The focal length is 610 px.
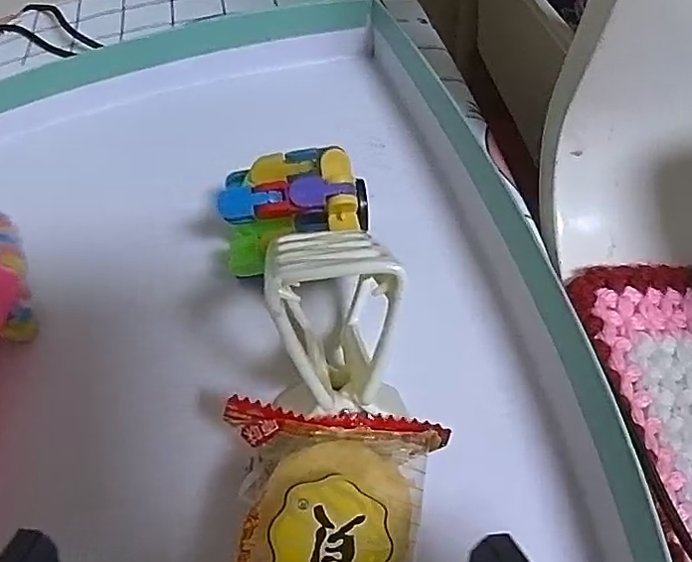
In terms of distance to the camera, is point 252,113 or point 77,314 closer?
point 77,314

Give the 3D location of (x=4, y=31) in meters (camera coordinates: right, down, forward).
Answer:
(-0.209, -0.170, 0.326)

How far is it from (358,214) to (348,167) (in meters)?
0.015

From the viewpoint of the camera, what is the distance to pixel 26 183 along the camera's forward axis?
0.230 m

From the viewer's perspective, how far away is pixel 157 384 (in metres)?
0.176

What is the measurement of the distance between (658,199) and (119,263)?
0.684 feet

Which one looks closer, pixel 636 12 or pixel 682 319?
pixel 636 12

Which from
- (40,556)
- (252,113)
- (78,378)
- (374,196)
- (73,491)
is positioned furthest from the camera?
(252,113)

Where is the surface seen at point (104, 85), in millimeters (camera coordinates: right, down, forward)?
(-104, -91, 250)

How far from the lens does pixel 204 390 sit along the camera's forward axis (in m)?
0.175

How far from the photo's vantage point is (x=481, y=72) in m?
0.483

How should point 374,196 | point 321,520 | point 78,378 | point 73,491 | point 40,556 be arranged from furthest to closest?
point 374,196 → point 78,378 → point 73,491 → point 321,520 → point 40,556

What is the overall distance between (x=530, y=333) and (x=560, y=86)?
0.091 meters

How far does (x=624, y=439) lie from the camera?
137 millimetres

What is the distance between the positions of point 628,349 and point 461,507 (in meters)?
0.091

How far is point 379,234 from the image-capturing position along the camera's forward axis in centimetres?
21.1

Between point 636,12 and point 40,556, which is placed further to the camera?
point 636,12

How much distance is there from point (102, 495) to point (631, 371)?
176mm

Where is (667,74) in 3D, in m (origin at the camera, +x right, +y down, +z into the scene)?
(0.115, -0.076, 0.188)

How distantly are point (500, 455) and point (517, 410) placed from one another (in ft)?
0.050

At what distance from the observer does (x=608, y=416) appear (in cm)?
14.4

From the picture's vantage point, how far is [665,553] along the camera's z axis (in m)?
0.120

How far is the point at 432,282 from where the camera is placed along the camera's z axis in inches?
7.88
